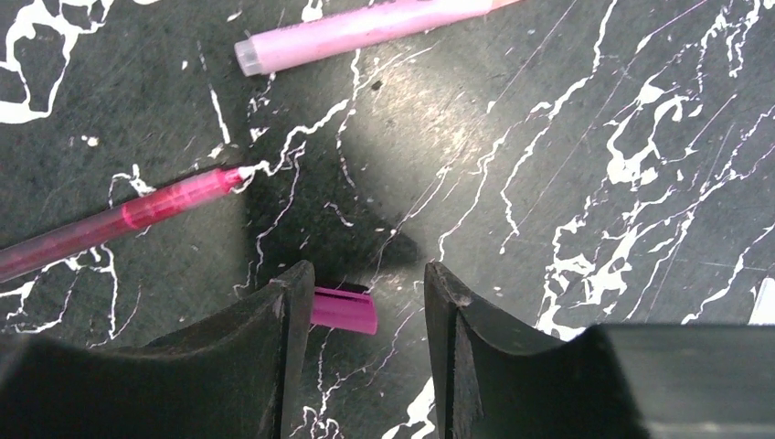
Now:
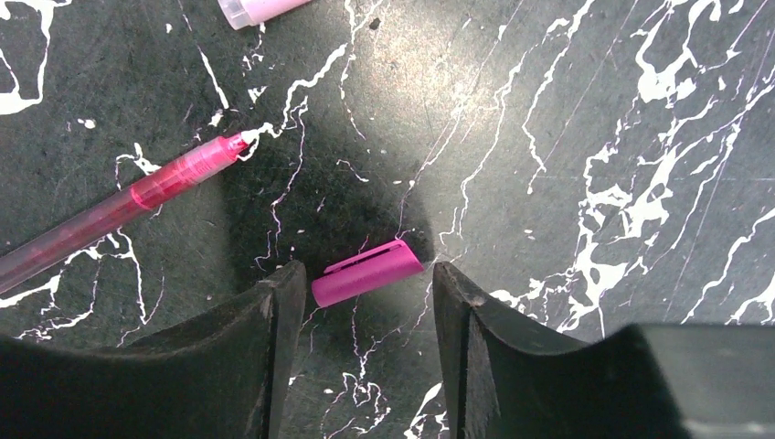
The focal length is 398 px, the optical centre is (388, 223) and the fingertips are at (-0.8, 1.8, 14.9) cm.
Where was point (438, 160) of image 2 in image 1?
[420, 214]
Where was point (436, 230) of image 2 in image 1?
[411, 278]
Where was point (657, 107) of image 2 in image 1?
[623, 189]
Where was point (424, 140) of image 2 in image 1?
[409, 194]
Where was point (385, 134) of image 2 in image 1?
[373, 185]
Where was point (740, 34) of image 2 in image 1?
[697, 135]
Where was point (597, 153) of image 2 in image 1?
[566, 223]
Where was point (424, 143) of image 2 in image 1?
[409, 196]
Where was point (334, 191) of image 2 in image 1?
[318, 231]
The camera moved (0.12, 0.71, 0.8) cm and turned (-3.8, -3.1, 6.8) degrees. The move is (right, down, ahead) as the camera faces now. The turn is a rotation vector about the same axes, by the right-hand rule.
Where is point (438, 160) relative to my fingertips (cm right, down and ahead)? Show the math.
Same point in image 1: (420, 214)
Lens distortion: small
With the camera's turn undone = (420, 214) rotated by (3.8, 3.1, -6.8) degrees = (439, 182)
Parallax in y = 182 − 160 = 22 px
Pixels from centre = 182 − 223 = -41 px
Depth = (focal length × move down − pixels from centre × move ahead) / parallax = (398 × 0.71 − (-41) × 0.8) / 22 = (282.58 − (-32.8)) / 22 = 315.38 / 22 = 14.3 cm
Right of the camera = (x − centre x) × depth / focal length = (438 − 388) × 14.3 / 398 = 1.8 cm
Down from the camera = (y − centre y) × depth / focal length = (160 − 223) × 14.3 / 398 = -2.3 cm
Offset = (right, down, depth) − fingertips = (1.8, -2.3, 14.3) − (-0.8, 1.8, 14.9) = (2.6, -4.1, -0.6) cm
Would closing now pinch that exact spot? no
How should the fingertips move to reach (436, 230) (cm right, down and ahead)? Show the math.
Same point in image 1: (411, 278)
Lens distortion: small
With the camera's turn undone = (411, 278) rotated by (3.8, 3.1, -6.8) degrees = (437, 247)
Parallax in y = 247 − 230 = 17 px
Pixels from centre = 247 − 223 = 24 px
Depth = (focal length × move down − pixels from centre × move ahead) / parallax = (398 × 0.71 − 24 × 0.8) / 17 = (282.58 − 19.2) / 17 = 263.38 / 17 = 15.5 cm
Right of the camera = (x − centre x) × depth / focal length = (436 − 388) × 15.5 / 398 = 1.9 cm
Down from the camera = (y − centre y) × depth / focal length = (230 − 223) × 15.5 / 398 = 0.3 cm
Offset = (right, down, depth) − fingertips = (1.9, 0.3, 15.5) − (-0.8, 1.8, 14.9) = (2.7, -1.5, 0.6) cm
Would closing now pinch that exact spot? maybe
